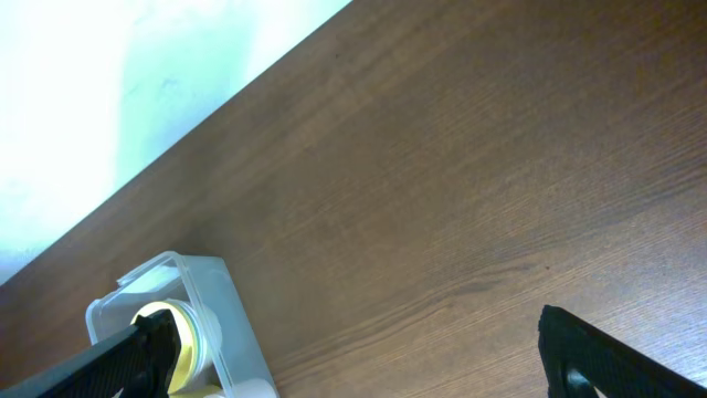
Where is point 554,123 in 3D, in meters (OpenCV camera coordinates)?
(0.226, -0.083, 0.396)

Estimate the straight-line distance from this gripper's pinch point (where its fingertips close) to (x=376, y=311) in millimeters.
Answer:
367

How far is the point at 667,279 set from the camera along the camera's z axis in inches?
13.52

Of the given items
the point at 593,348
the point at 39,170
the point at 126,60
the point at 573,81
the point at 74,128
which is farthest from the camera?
the point at 39,170

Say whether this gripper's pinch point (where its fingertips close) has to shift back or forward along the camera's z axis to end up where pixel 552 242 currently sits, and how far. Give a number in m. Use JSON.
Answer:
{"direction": "forward", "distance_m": 0.288}

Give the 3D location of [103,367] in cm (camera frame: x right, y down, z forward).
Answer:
(-4.7, 3.3, 6.8)

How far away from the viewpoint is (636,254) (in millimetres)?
355

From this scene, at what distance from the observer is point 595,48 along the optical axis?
0.388 metres

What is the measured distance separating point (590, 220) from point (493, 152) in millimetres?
123

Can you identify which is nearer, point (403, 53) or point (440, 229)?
point (440, 229)

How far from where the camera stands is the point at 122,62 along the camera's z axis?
432mm

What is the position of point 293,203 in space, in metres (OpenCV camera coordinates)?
(-0.080, 0.009, 0.506)

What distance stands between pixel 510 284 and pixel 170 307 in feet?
1.398

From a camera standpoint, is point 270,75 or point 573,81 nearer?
point 573,81

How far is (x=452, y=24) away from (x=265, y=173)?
32.2 cm

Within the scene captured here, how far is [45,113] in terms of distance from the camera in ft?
1.457

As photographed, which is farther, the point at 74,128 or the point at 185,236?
the point at 185,236

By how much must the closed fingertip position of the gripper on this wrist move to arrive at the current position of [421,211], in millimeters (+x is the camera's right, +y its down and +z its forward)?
(87, -18, 344)

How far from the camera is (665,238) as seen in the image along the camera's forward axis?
348mm

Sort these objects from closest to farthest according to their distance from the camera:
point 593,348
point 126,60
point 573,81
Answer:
point 593,348, point 573,81, point 126,60

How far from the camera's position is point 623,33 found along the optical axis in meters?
0.380

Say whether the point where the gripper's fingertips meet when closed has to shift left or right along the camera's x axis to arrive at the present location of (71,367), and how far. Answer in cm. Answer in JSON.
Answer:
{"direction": "left", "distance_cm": 5.0}

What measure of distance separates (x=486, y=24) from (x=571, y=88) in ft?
0.417

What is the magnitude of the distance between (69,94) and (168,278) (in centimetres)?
26.9

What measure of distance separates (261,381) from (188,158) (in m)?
0.361

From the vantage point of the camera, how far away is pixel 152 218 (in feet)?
1.974

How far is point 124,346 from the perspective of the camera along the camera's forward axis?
2.91 inches
